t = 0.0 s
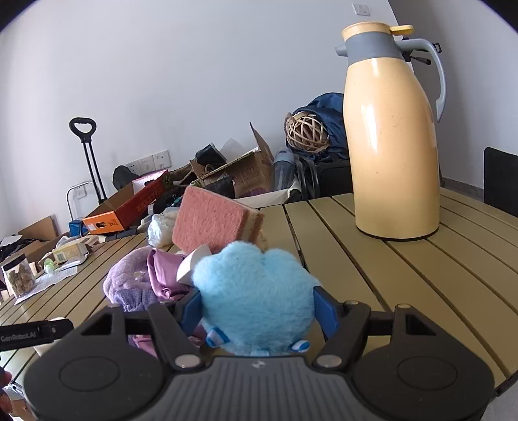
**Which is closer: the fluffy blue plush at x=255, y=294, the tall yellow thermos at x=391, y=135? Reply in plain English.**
the fluffy blue plush

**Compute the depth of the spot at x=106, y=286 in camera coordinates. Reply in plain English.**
Approximately 25.0 centimetres.

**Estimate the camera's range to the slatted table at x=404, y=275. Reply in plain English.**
About 22.2 centimetres from the camera.

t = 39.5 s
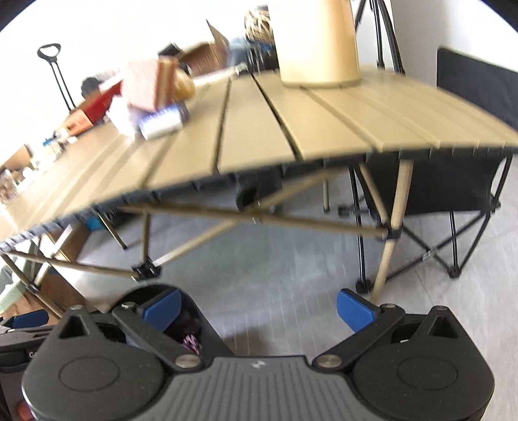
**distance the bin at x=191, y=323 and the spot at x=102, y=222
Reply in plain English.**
Estimated: 86.5 centimetres.

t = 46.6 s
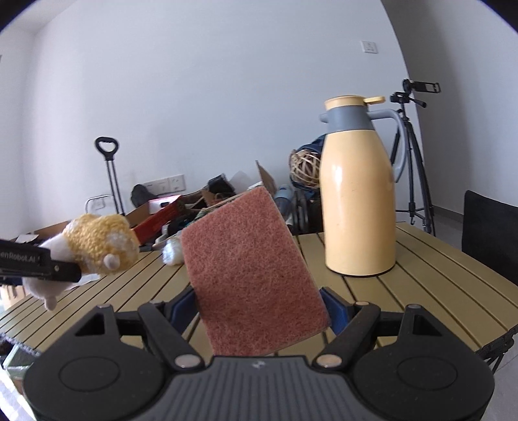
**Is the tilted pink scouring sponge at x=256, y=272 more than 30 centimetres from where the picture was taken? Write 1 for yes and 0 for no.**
0

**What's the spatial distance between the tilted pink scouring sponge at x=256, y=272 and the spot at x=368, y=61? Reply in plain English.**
Just about 151.0 centimetres.

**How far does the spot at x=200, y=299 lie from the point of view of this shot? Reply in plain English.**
The depth is 12.3 centimetres.

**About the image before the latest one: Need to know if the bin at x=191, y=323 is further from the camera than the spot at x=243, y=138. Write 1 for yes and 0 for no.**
1

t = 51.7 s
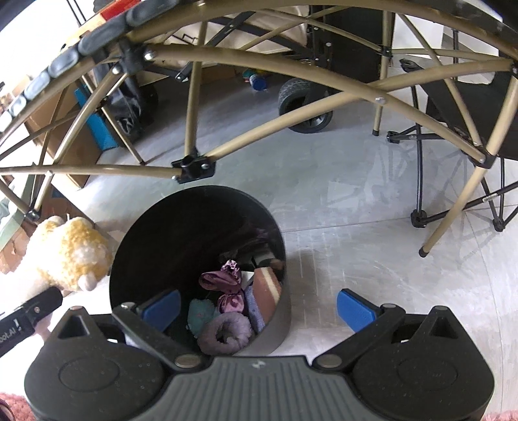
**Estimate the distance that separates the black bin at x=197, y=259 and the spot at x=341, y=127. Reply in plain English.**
Somewhere around 62.0 centimetres.

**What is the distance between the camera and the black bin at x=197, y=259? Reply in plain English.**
The camera is 44.5 centimetres from the black bin at x=197, y=259.

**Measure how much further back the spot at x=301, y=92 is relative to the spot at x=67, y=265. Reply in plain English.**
The spot at x=301, y=92 sits 46.8 centimetres further back.

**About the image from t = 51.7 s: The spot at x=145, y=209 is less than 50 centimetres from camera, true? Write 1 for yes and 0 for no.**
0

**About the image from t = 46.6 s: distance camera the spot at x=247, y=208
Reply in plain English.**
Its depth is about 13.8 centimetres.

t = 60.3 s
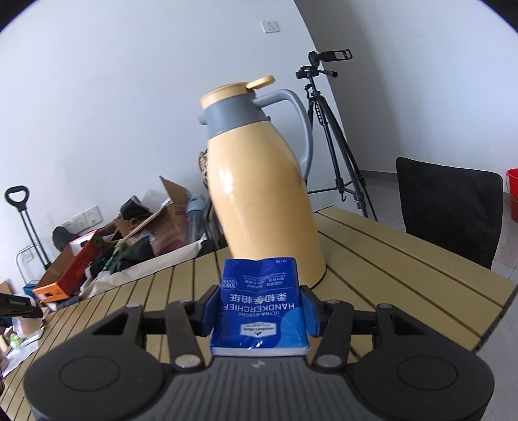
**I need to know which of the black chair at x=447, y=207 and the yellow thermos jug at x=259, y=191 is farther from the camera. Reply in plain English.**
The black chair is farther.

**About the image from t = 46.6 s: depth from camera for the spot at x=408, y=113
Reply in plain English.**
Roughly 109.1 centimetres.

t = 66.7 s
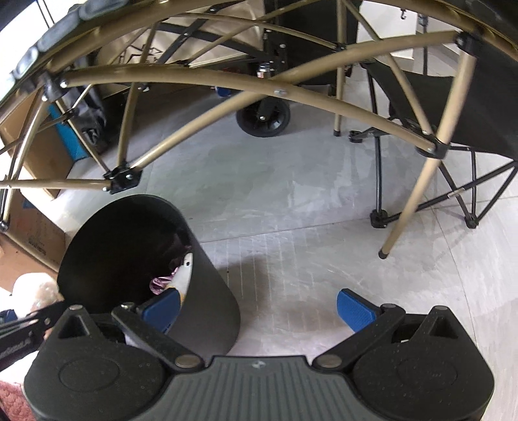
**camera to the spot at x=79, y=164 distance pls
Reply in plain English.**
Its depth is about 86.7 centimetres.

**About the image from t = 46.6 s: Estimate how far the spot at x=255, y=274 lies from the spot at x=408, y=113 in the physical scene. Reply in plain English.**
Just about 149.6 centimetres.

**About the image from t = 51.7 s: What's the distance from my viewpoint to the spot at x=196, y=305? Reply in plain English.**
About 44.3 centimetres.

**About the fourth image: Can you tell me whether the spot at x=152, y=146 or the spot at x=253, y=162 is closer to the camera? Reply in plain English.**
Closer: the spot at x=253, y=162

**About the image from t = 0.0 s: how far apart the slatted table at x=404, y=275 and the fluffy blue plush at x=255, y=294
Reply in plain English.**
The distance is about 18.6 centimetres.

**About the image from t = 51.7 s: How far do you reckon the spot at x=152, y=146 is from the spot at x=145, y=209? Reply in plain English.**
I get 32.7 centimetres.

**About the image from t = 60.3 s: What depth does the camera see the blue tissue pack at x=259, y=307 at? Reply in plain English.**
It's 11.5 centimetres away.

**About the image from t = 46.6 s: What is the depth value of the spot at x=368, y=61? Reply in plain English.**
Estimated at 103.4 centimetres.

